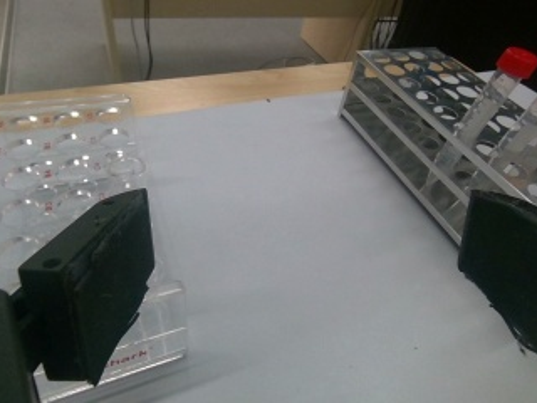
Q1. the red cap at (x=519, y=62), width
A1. 21mm

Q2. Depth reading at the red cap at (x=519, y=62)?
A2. 229mm

